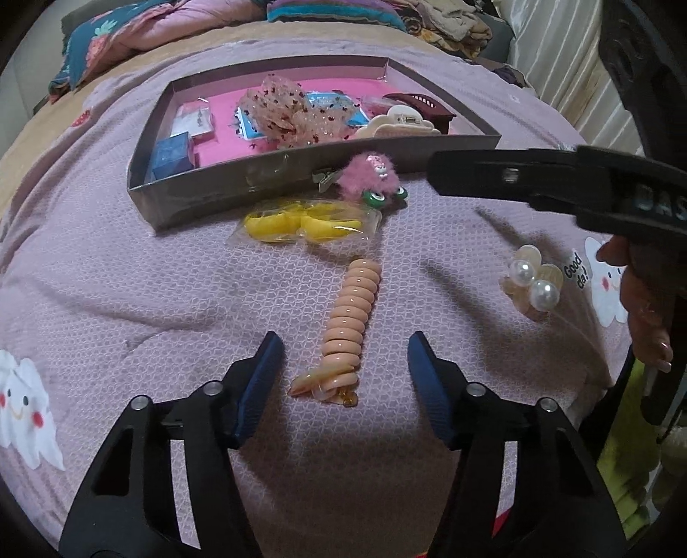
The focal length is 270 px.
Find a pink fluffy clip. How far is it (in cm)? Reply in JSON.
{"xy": [371, 173], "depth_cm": 14.9}
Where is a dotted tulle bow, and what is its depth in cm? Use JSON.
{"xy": [284, 110], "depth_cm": 17.9}
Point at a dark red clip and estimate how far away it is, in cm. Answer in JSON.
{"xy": [423, 106], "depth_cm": 20.4}
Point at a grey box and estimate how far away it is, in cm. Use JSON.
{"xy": [223, 195], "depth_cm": 14.5}
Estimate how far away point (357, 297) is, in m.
0.128
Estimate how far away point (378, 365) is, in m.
0.122
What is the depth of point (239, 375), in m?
0.081
